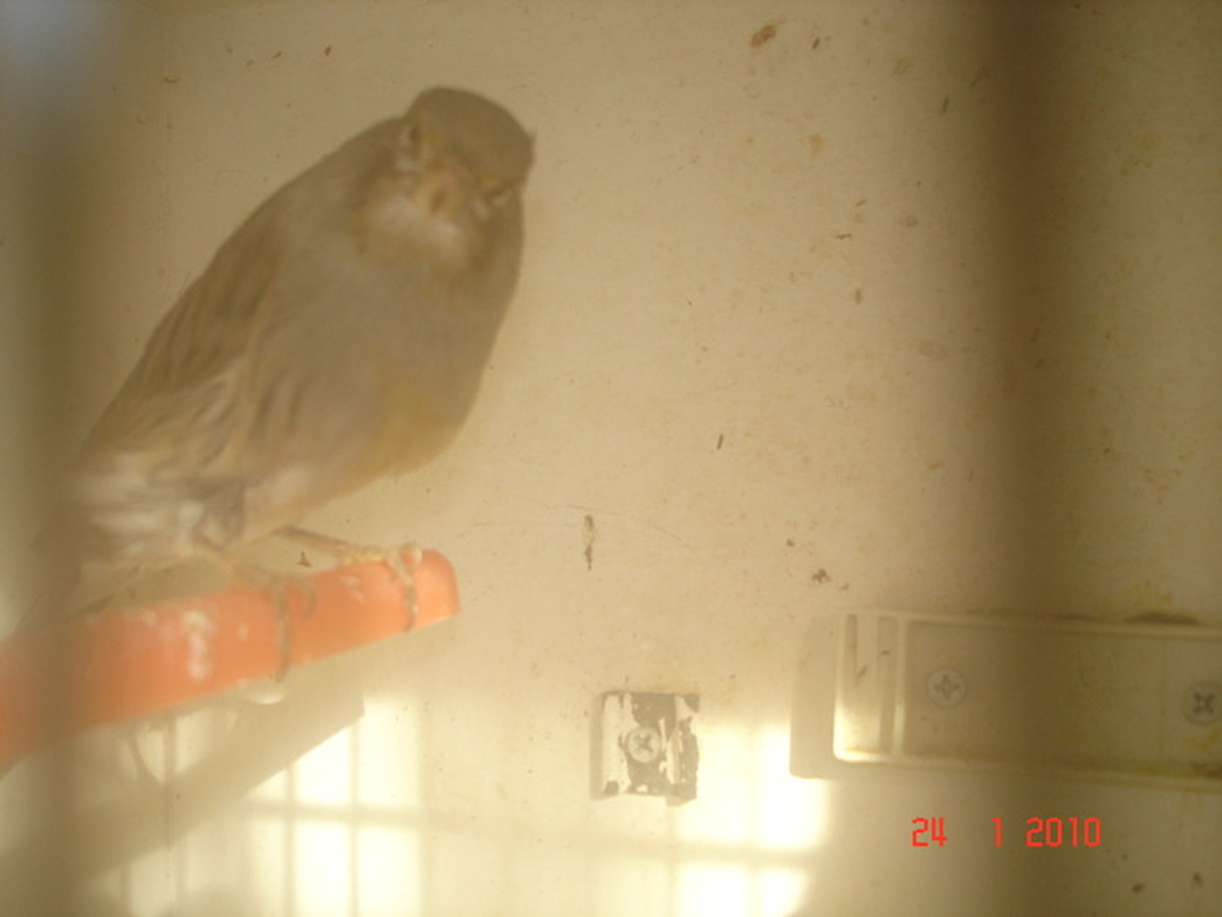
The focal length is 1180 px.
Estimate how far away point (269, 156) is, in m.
0.242
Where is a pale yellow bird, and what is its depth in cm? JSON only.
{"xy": [316, 341], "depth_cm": 19.6}
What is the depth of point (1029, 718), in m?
0.209
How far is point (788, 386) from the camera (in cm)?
22.1
